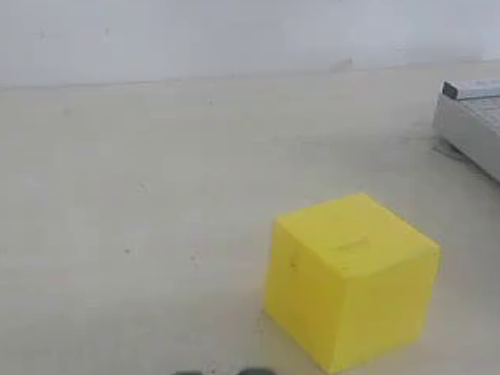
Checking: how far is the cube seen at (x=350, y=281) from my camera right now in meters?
approx. 0.356 metres
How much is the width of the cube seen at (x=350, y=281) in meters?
approx. 0.086 metres
